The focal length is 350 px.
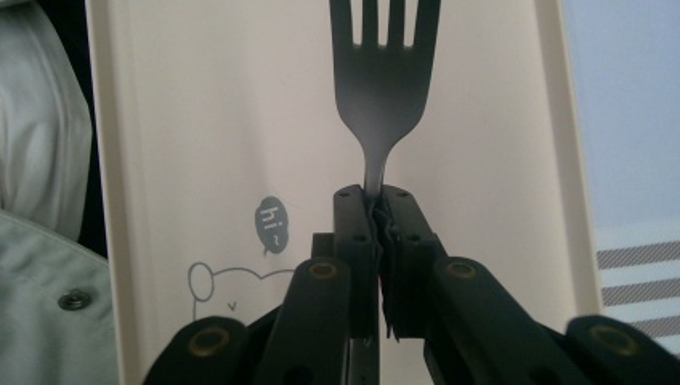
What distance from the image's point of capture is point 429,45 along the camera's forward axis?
9.9 cm

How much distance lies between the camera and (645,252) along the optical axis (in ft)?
0.702

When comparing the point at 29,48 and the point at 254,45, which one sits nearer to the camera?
the point at 254,45

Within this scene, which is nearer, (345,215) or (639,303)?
(345,215)

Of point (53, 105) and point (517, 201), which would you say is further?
point (53, 105)

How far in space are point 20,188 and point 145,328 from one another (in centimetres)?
12.9

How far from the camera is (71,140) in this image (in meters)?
0.238

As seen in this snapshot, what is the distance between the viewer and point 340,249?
0.077 metres

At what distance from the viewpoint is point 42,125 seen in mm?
227

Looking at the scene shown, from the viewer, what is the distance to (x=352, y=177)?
0.666ft

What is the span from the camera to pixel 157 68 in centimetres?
19.7

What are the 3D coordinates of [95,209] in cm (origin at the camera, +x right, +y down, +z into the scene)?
(-17.6, 1.2, 24.9)

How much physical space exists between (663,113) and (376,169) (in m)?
0.230

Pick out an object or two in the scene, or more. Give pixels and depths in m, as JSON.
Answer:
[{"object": "dark metal fork", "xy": [385, 89], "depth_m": 0.101}]

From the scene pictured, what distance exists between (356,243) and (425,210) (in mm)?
135

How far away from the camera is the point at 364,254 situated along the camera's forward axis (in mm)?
76

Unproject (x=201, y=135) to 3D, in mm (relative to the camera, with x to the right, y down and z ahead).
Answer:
(-79, -32, 198)

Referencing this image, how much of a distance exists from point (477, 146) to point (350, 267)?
15.9 centimetres
